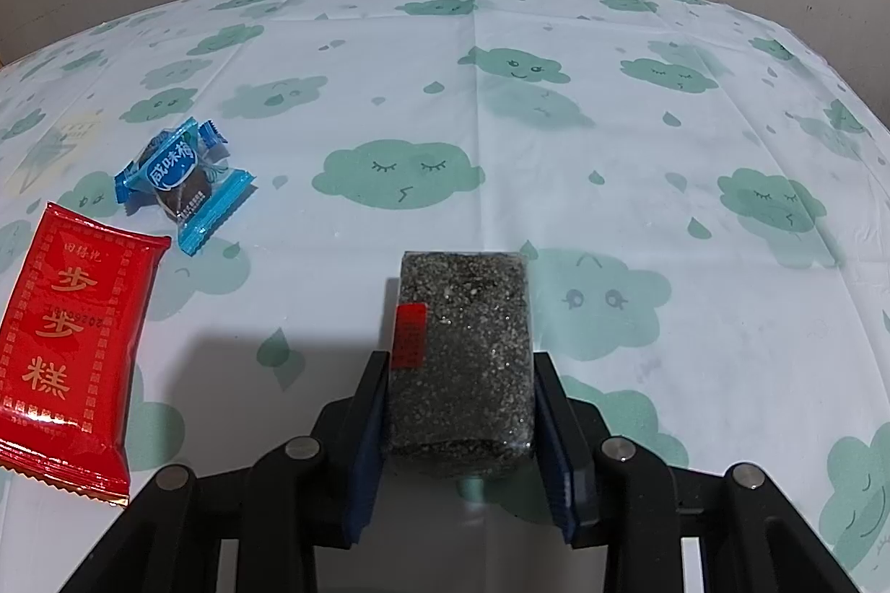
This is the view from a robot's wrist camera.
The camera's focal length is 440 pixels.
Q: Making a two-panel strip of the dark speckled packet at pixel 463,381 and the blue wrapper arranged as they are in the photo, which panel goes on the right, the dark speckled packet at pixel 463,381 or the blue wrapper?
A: The dark speckled packet
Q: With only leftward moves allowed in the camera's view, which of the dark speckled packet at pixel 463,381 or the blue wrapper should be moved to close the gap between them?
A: The dark speckled packet
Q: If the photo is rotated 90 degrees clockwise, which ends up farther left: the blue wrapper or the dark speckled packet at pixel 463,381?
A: The dark speckled packet
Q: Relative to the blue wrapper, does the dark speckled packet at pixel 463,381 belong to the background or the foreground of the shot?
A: The foreground
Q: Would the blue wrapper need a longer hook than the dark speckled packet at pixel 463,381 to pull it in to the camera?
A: Yes
